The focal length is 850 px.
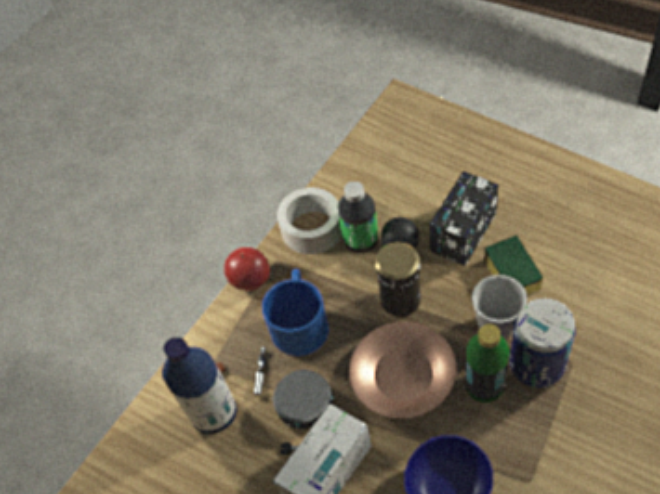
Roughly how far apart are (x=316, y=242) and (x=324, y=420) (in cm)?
34.2

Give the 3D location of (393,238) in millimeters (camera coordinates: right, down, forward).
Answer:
(102, -13, 1380)

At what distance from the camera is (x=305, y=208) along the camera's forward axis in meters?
1.49

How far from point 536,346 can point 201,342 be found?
53.2 cm

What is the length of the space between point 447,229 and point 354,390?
0.972ft

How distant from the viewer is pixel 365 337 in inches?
51.94

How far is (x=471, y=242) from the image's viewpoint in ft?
4.50

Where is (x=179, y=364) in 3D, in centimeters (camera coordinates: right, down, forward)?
(-19.3, 15.5, 114.5)

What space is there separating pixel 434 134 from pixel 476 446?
0.63 meters

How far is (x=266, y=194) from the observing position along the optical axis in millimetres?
2535

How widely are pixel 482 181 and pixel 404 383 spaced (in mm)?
364

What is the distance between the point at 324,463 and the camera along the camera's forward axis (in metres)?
1.15

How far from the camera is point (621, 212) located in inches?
56.16

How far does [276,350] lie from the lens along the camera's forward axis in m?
1.35

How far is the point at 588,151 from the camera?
8.202 feet

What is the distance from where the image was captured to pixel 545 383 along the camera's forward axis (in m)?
1.24

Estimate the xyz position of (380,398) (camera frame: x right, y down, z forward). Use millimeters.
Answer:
(74, 228, 1273)
